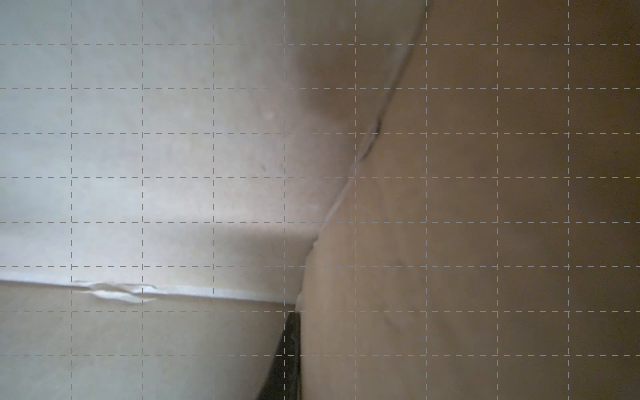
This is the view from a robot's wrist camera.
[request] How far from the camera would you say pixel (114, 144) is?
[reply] Roughly 0.061 m
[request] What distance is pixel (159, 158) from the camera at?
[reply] Roughly 0.064 m
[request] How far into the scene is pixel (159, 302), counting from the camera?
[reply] Roughly 0.116 m
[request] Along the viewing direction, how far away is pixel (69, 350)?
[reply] Roughly 0.104 m
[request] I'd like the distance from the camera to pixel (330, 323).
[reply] Roughly 0.074 m
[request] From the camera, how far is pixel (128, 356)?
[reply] Roughly 0.106 m
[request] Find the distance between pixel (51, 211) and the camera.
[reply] Roughly 0.077 m
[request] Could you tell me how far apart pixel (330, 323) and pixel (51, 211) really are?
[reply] Roughly 0.102 m
